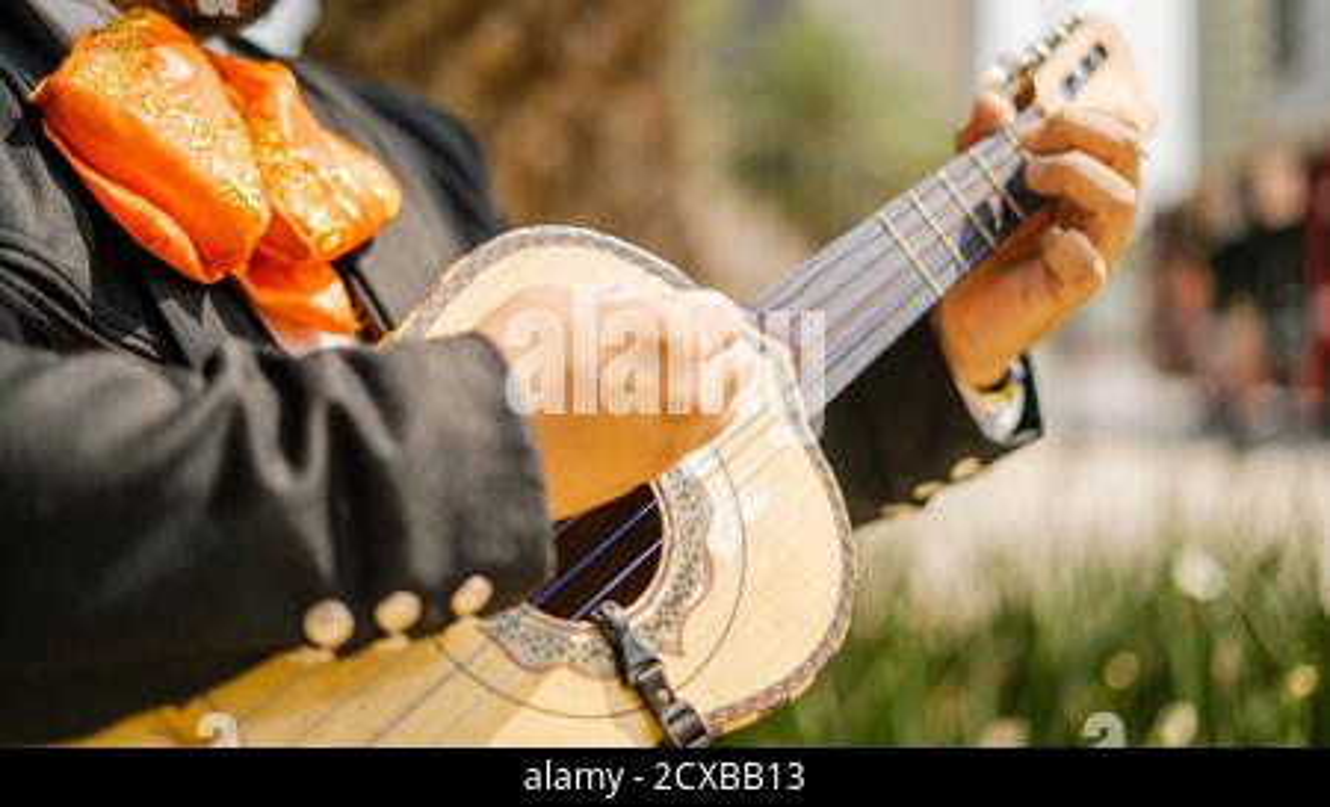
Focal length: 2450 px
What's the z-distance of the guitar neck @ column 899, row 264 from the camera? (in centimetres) Its depth is about 129.6cm.
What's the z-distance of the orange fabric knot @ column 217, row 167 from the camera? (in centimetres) About 106.4cm from the camera.
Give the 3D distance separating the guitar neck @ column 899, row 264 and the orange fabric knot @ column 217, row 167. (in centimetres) About 39.5cm.
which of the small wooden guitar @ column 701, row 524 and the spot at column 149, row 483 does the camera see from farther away My answer is the small wooden guitar @ column 701, row 524.
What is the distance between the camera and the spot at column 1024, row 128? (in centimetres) 136.5cm, roughly.
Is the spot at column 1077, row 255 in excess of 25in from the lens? Yes.
